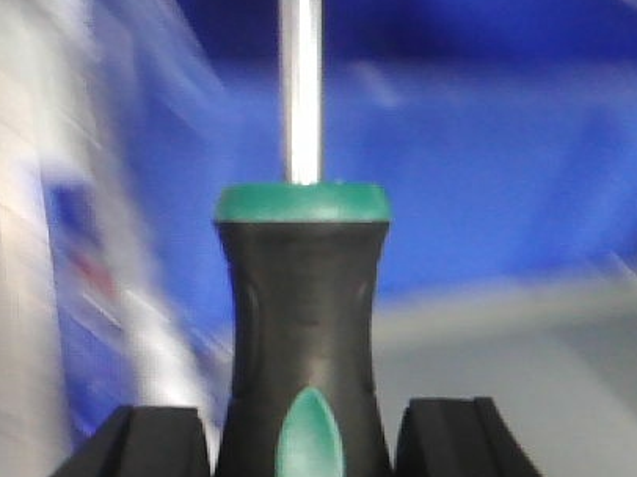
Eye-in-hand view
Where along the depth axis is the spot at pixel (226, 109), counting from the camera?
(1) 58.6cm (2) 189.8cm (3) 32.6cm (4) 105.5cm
(3)
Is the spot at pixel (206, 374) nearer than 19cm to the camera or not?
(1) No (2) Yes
(1)
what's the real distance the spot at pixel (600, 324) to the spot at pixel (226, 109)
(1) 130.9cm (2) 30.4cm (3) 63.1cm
(2)
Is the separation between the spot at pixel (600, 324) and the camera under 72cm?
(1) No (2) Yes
(2)
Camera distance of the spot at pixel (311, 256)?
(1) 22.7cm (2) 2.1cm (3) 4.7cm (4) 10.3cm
(4)
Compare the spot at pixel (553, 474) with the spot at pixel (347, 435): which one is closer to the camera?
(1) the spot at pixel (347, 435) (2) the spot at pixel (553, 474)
(1)
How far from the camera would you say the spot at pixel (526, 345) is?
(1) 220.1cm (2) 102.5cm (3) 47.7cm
(3)
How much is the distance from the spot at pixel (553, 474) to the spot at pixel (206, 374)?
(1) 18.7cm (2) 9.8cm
(1)
